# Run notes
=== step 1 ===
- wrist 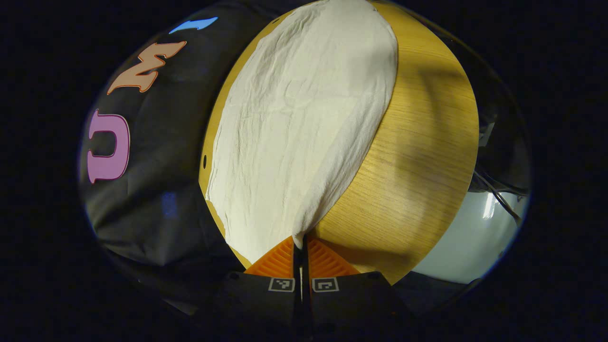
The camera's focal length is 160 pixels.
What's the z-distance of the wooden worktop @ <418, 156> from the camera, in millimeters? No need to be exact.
75 millimeters

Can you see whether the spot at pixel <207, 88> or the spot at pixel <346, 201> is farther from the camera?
The spot at pixel <207, 88>

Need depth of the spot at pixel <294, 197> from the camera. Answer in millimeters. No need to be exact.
139 millimeters

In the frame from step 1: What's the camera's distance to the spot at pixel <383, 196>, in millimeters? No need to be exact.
92 millimeters

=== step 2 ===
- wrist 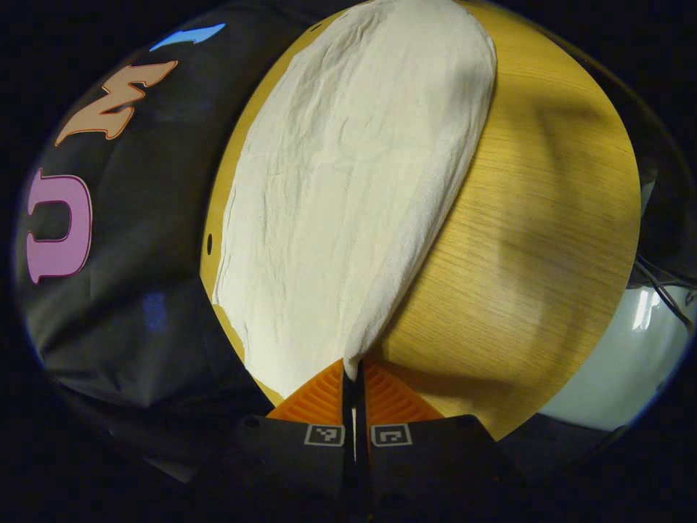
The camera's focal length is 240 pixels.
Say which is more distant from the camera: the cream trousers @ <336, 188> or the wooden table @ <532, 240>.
The cream trousers

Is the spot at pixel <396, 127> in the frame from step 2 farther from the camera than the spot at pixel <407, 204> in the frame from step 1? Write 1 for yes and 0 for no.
1

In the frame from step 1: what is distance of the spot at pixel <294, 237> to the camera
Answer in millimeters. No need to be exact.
125 millimeters

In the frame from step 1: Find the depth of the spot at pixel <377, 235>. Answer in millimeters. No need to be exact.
93 millimeters

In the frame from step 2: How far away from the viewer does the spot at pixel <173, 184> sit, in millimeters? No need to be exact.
440 millimeters

